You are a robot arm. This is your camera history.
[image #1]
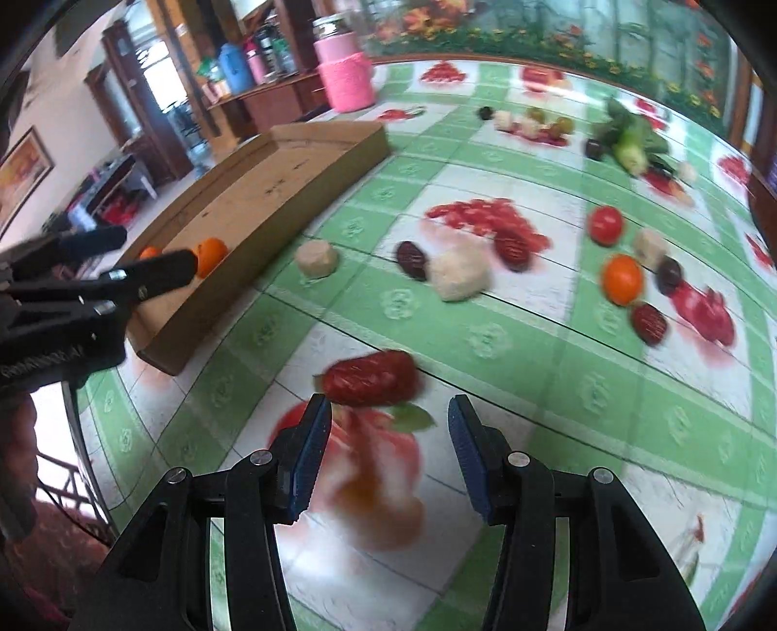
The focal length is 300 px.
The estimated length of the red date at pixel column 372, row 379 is 4.6cm.
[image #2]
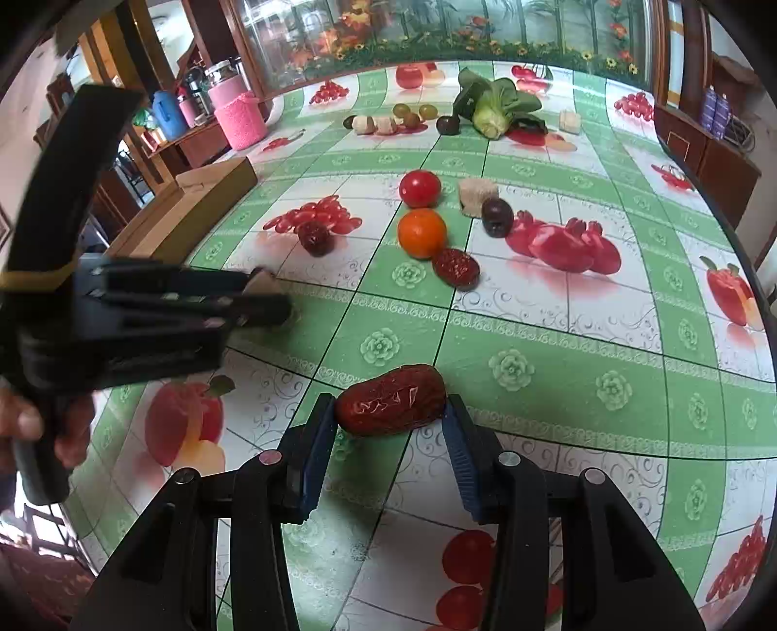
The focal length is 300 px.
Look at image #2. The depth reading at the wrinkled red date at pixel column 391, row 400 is 10.9cm.
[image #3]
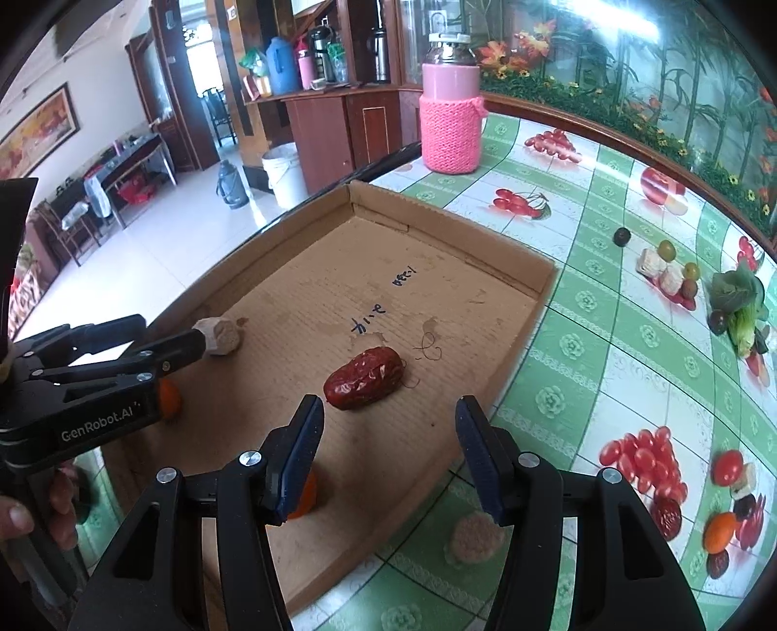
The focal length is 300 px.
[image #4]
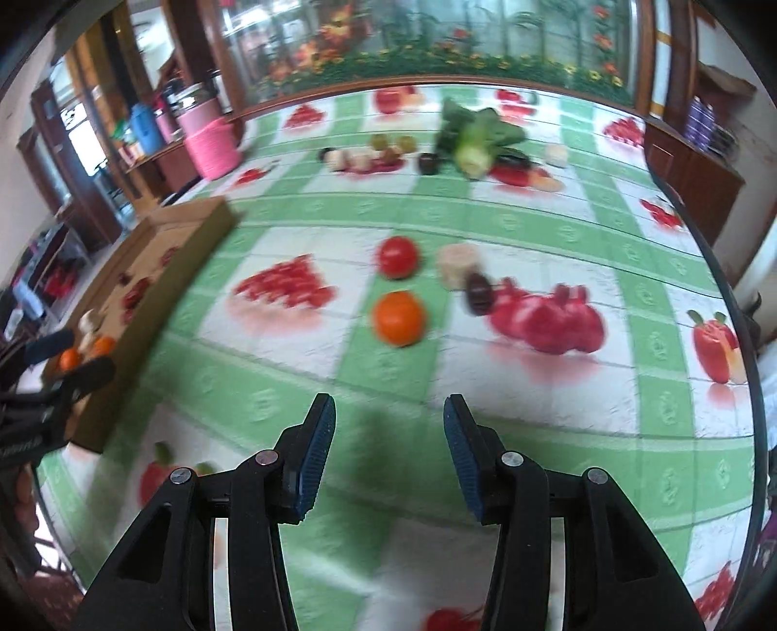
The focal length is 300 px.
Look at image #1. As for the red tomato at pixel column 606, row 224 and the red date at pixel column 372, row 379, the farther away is the red tomato.
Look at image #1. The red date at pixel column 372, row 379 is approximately 2.3cm in width.
